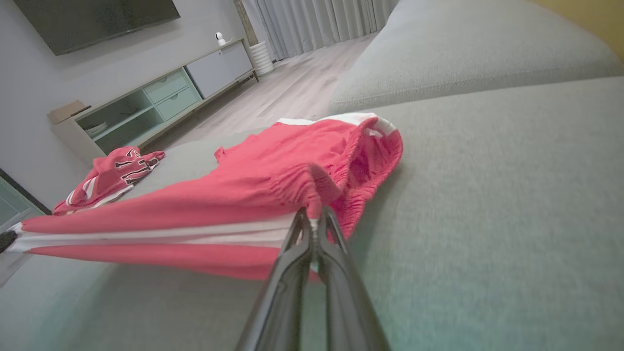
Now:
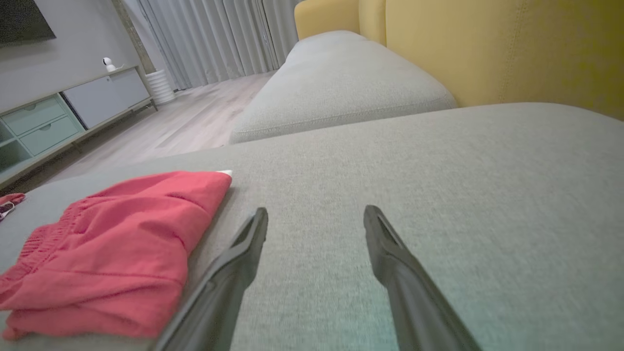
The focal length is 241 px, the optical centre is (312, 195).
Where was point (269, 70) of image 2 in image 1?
[365, 34]
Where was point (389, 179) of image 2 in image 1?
[532, 165]
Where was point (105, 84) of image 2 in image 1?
[217, 57]
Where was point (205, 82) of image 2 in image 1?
[301, 51]
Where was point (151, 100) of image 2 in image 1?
[253, 72]
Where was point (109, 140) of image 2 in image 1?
[220, 109]
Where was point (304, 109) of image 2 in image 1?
[412, 77]
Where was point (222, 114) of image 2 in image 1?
[315, 84]
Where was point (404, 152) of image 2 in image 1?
[554, 131]
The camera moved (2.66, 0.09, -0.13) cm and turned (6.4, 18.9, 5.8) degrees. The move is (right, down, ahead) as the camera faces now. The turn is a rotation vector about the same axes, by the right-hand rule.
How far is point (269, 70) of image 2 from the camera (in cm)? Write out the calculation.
Match in image 1: (365, 34)
Lens distortion: small
Without the rotation = (365, 34) rotated by (-6.4, -18.9, -5.8) degrees = (270, 71)
Parallax in x = 270 - 269 = 1 px, too small to triangulate
Estimated depth ≈ 338.0 cm
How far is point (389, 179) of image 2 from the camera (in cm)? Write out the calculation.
Match in image 1: (532, 165)
Lens distortion: too large to triangulate
Estimated depth ≈ 22.7 cm
